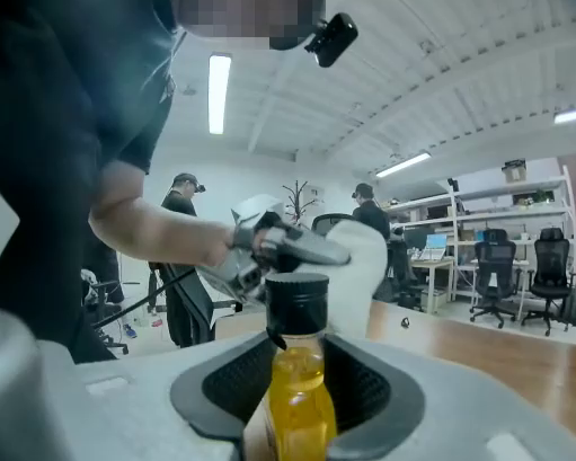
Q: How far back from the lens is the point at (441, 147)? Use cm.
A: 245.6 centimetres
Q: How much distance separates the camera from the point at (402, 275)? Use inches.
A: 78.7 inches
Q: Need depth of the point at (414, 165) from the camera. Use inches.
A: 128.6 inches
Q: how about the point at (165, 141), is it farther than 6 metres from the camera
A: no
